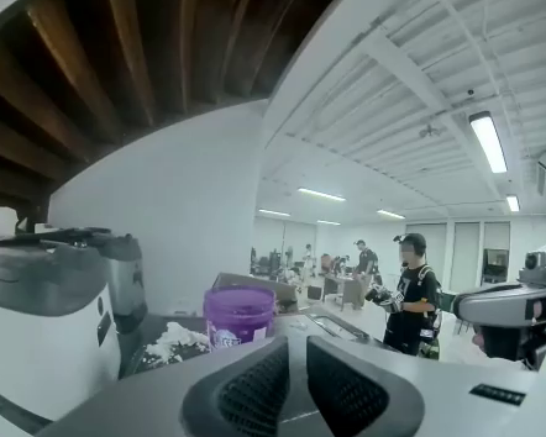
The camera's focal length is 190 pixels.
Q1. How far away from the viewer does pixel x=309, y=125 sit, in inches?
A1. roughly 85.1 inches

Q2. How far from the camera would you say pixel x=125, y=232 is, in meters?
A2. roughly 1.211 meters

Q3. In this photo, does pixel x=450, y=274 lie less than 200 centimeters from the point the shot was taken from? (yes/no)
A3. no

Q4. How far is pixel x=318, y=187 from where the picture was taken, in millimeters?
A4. roughly 4011 millimeters

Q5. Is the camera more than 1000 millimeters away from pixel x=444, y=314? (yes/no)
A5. yes

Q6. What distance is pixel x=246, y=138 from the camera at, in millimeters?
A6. roughly 1641 millimeters

